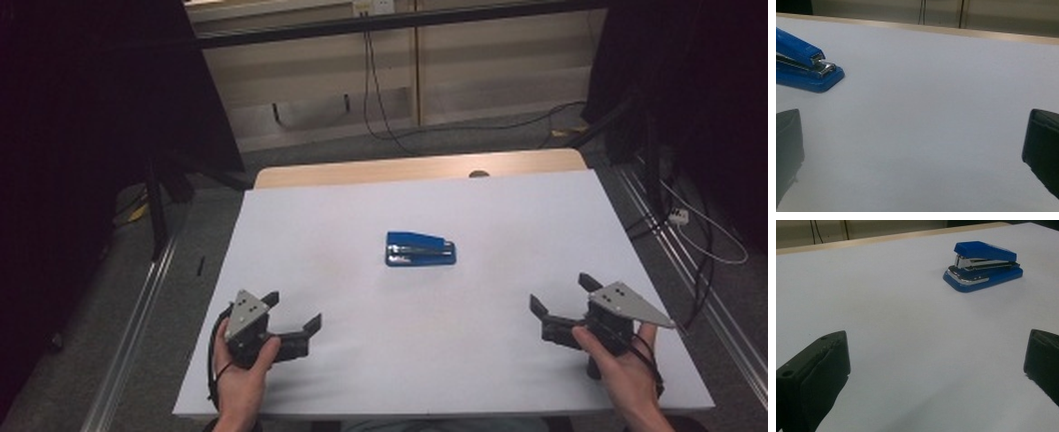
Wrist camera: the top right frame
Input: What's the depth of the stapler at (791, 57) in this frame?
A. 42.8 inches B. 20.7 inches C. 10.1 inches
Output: C
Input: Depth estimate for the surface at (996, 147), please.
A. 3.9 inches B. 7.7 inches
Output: B
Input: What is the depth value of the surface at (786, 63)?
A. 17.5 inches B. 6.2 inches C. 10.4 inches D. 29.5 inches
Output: C
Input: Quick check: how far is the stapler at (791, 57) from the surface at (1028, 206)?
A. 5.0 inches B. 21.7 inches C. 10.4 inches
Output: C
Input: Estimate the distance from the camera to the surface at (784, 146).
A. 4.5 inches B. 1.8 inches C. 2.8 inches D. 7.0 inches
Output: C
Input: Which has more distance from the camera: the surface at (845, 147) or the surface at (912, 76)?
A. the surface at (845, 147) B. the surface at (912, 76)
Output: B
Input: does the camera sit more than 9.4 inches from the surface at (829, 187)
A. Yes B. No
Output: B
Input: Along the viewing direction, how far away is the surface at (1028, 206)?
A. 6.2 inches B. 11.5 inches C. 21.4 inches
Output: A
